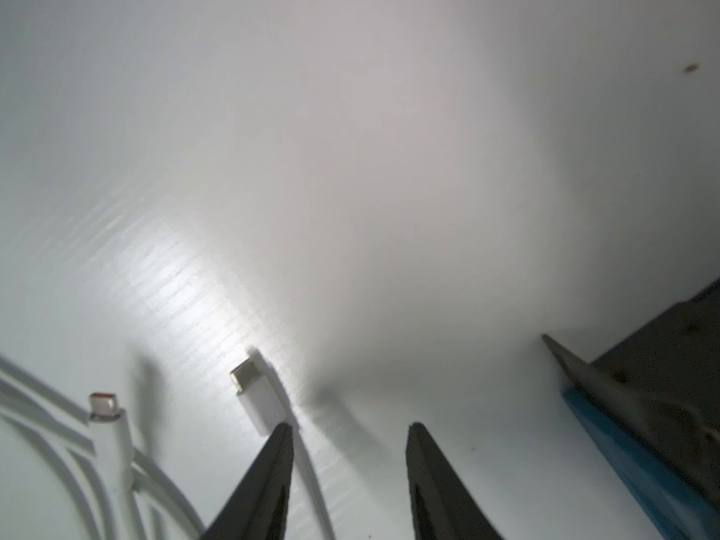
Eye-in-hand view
* **camera range to the spot at (636,509):** 11.8cm.
* **the spot at (55,365) range from camera:** 10.2cm.
* **range to the spot at (311,60):** 8.7cm.
